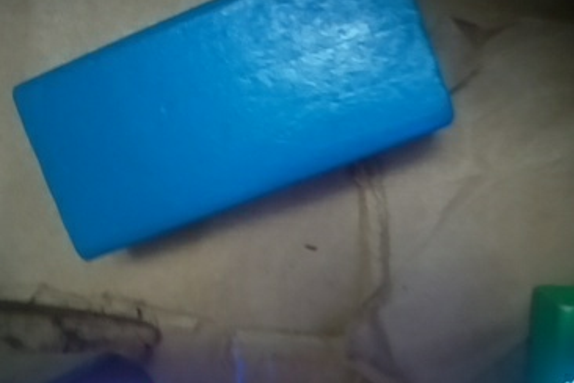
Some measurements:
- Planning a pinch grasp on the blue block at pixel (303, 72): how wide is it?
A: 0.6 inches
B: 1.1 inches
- B: 1.1 inches
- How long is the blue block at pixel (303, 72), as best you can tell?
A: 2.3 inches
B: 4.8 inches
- A: 2.3 inches
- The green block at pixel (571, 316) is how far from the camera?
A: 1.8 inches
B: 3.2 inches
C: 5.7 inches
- B: 3.2 inches
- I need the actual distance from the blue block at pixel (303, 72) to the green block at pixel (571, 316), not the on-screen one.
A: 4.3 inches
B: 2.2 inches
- B: 2.2 inches
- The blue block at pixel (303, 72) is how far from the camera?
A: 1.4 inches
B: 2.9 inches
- B: 2.9 inches
